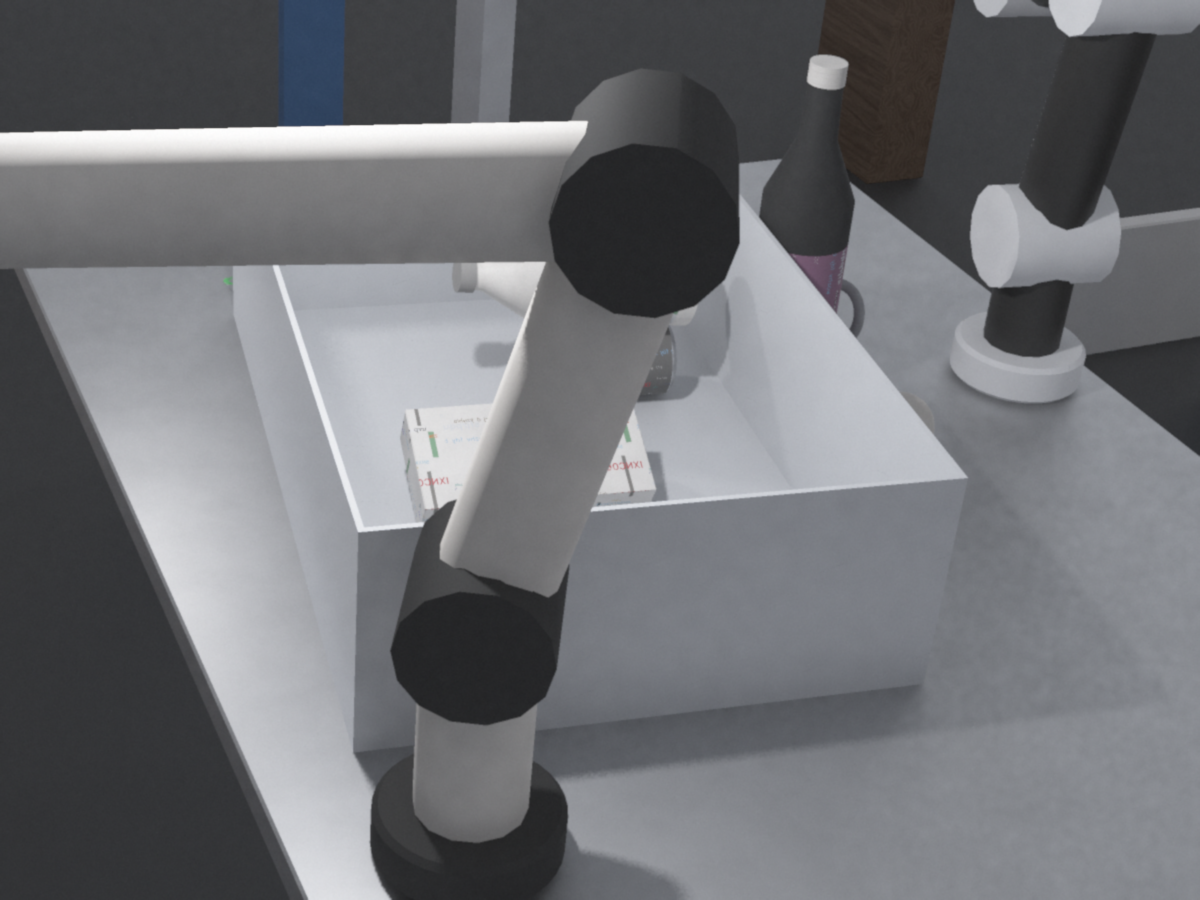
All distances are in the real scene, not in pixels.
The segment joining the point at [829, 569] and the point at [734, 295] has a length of 1.4ft.
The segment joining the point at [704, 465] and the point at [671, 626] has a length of 1.1ft.
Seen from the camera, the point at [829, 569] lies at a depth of 4.2ft.
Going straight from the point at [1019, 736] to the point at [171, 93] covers 11.9ft.
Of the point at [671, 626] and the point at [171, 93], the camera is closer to the point at [671, 626].
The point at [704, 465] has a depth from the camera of 5.2ft.
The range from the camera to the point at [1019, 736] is 4.4ft.
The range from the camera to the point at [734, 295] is 5.4ft.
